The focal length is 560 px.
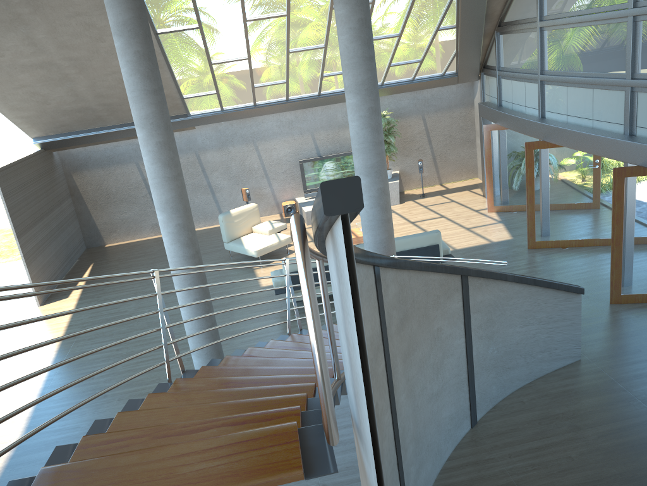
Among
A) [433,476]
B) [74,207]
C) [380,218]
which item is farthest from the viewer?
[74,207]

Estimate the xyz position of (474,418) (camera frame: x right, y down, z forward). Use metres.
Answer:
(1.59, 1.85, 5.91)

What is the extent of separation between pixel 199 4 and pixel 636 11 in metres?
6.32

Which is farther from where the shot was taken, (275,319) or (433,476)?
(275,319)

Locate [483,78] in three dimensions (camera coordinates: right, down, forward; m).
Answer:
(3.95, -4.06, 13.88)

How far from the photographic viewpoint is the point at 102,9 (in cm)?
872

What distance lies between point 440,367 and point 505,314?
1249 mm

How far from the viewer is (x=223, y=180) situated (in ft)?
48.1

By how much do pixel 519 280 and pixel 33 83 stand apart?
9280 mm

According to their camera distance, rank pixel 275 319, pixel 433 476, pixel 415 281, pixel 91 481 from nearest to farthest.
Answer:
pixel 91 481
pixel 415 281
pixel 433 476
pixel 275 319

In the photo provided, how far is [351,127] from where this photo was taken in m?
6.34

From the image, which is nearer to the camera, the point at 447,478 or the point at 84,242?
the point at 447,478

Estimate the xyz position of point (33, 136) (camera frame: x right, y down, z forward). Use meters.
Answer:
(-6.46, -2.37, 12.47)

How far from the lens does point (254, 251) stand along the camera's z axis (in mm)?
11335

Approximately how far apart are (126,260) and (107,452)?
37.8ft

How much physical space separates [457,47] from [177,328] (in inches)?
327

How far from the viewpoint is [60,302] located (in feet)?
36.6

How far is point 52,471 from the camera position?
80.9 inches

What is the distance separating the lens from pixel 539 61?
9793mm

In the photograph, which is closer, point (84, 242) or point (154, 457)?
point (154, 457)

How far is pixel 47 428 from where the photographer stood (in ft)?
23.1

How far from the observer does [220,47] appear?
10.4 meters

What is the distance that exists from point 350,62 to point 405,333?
123 inches
